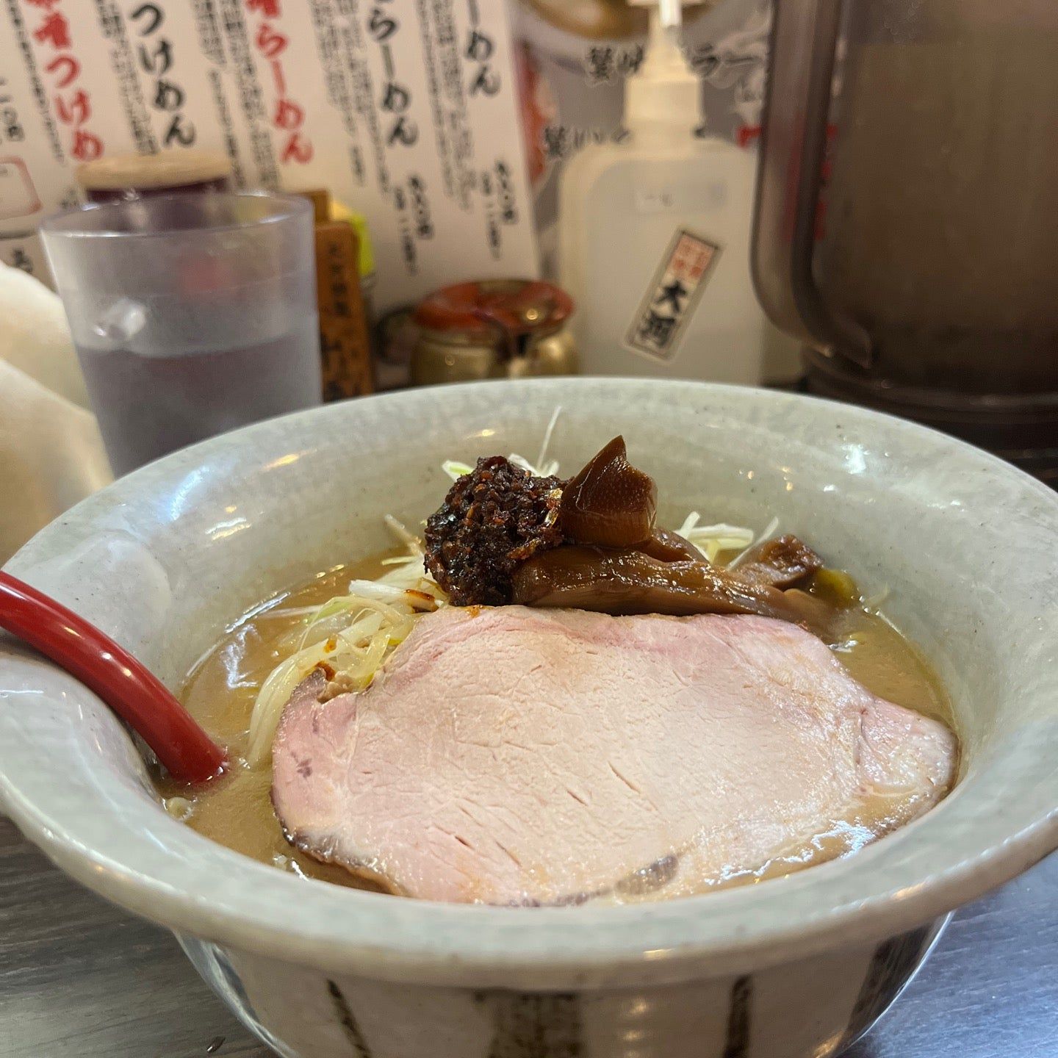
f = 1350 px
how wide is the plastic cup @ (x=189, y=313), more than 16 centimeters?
No.
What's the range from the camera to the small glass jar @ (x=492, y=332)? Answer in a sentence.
The camera sees the small glass jar @ (x=492, y=332) at a depth of 44.3 centimeters.
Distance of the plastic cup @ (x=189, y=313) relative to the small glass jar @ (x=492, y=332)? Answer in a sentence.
From the small glass jar @ (x=492, y=332) to the plastic cup @ (x=189, y=313) it is 10.4 centimeters.
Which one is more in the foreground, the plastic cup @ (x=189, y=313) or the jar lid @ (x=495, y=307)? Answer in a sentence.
Of the plastic cup @ (x=189, y=313) and the jar lid @ (x=495, y=307), the one in front from the camera's view is the plastic cup.
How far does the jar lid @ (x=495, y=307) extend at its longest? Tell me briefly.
Lengthwise, the jar lid @ (x=495, y=307) comes in at around 5.2 centimeters.
